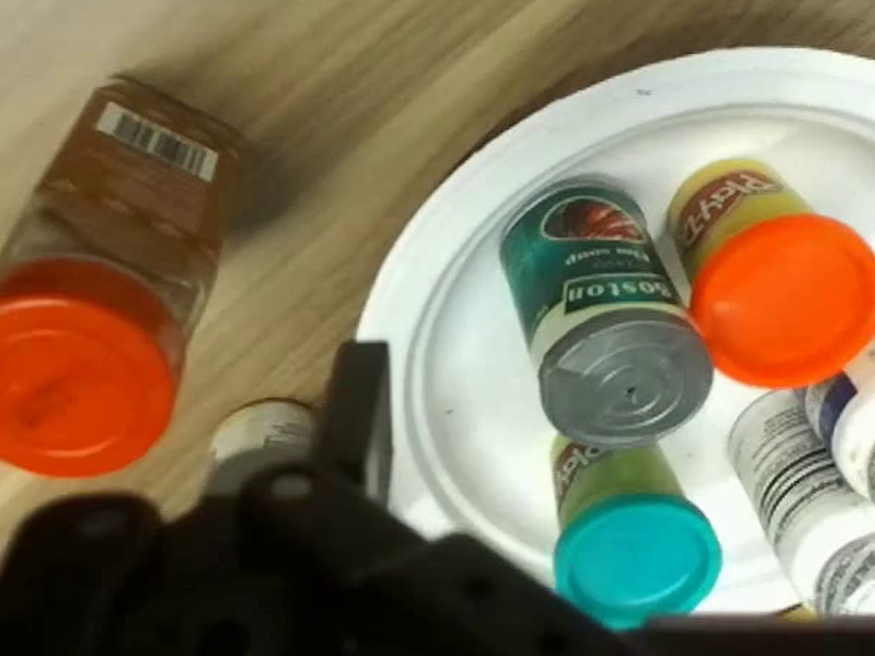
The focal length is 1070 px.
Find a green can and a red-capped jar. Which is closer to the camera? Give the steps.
Green can: pixel (609, 314), depth ≈ 26.2 cm
Red-capped jar: pixel (103, 271), depth ≈ 21.0 cm
Comparison: 21.0 < 26.2
Closer to the camera: red-capped jar
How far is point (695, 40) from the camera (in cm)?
29.7
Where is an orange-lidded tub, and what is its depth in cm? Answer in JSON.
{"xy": [772, 271], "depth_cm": 27.0}
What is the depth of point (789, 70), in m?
0.281
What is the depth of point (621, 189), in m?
0.313
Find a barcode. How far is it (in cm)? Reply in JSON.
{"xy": [157, 143], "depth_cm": 26.5}
